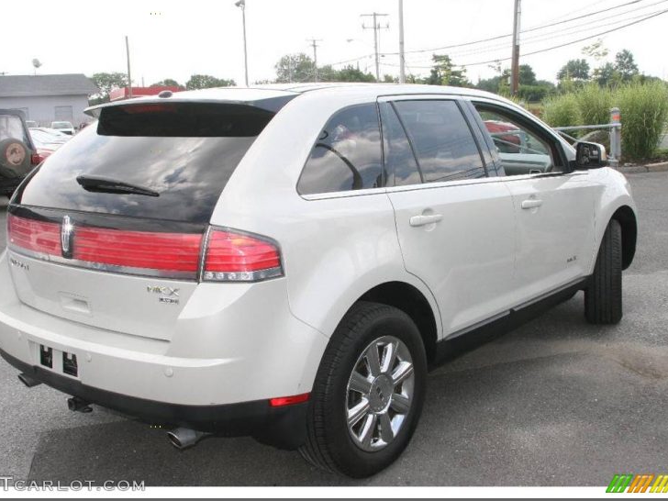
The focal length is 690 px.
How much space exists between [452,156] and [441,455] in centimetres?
153

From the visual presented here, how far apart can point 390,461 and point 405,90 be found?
6.10ft

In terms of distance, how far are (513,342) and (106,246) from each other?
317 centimetres

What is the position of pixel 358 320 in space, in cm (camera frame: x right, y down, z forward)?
(10, 30, 290)

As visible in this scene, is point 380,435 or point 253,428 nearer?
point 253,428

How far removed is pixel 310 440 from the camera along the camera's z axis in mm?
2851

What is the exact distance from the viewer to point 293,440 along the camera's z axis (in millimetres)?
2736

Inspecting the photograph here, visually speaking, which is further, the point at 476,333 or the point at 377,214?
the point at 476,333

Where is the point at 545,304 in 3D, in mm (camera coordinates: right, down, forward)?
(1320, 335, 4309)

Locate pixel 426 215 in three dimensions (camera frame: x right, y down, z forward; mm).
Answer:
(440, -169, 3287)

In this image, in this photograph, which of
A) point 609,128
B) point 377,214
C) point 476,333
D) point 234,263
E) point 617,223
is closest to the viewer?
point 234,263

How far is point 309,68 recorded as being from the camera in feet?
258

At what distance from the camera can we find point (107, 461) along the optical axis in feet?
10.9

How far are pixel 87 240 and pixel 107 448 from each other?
4.00 ft

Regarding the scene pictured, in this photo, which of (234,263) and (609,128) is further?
(609,128)

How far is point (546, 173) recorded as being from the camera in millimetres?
4330

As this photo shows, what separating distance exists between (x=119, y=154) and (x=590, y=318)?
144 inches

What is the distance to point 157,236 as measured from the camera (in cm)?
262

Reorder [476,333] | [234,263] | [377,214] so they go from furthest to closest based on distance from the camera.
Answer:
[476,333]
[377,214]
[234,263]

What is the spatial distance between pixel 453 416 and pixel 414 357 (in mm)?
678

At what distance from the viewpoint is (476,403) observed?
3909 millimetres

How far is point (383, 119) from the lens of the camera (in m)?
3.37

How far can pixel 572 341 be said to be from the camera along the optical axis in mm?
4864
